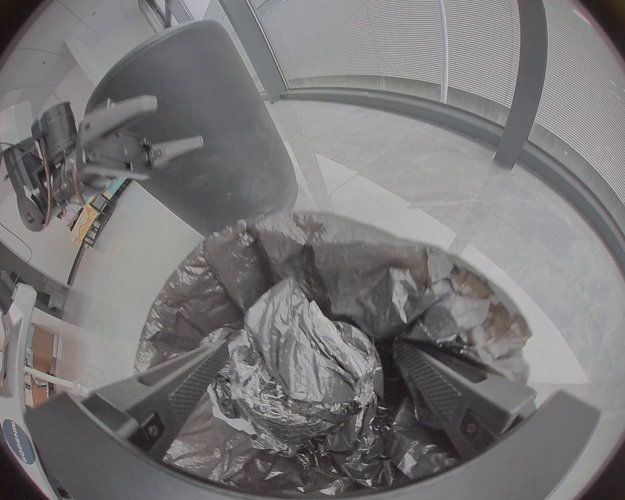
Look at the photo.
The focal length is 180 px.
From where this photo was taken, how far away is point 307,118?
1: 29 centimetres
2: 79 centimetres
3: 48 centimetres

2: 79 centimetres

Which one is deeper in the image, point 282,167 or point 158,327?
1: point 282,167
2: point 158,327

1: point 282,167

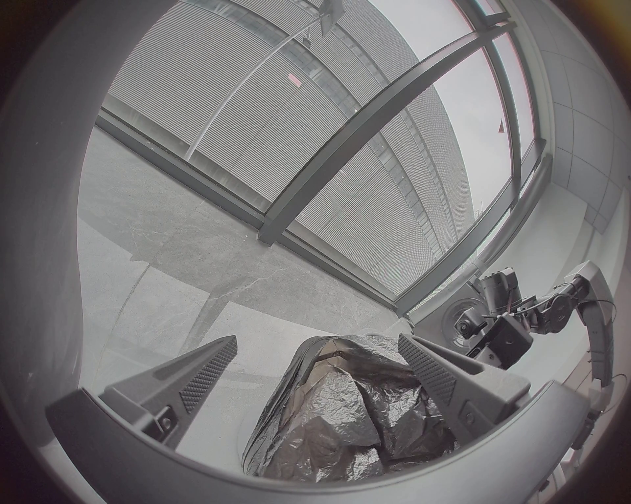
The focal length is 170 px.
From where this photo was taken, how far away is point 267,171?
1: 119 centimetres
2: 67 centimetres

2: 67 centimetres

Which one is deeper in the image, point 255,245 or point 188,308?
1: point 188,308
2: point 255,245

2: point 255,245

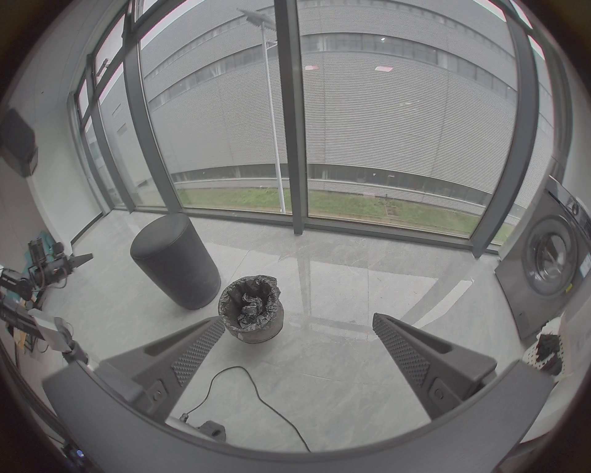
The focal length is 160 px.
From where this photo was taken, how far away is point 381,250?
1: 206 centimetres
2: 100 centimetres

2: 100 centimetres

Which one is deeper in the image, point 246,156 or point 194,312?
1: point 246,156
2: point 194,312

1: point 246,156

